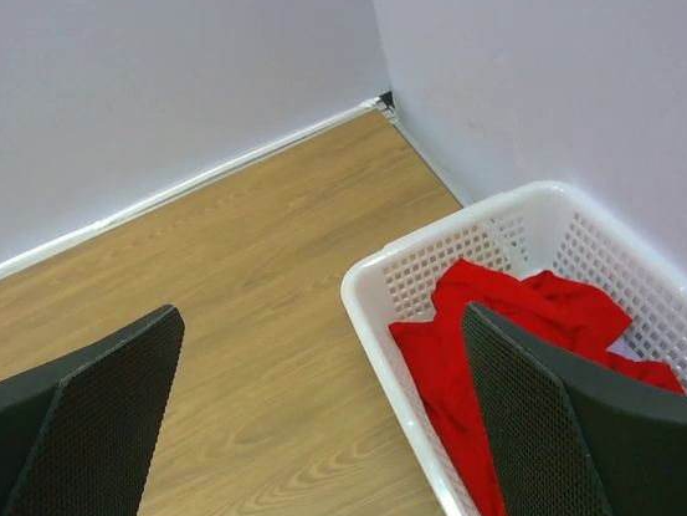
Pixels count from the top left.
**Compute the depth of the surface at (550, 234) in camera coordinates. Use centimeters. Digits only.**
53.2

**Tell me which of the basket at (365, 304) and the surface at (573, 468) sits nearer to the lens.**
surface at (573, 468)

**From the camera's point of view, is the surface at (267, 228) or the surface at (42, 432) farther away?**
surface at (267, 228)

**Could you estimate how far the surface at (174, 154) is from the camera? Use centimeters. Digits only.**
81.7

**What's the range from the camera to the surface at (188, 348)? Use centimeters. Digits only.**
60.6

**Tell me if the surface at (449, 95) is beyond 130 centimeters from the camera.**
No

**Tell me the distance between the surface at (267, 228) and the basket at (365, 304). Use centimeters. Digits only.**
26.9

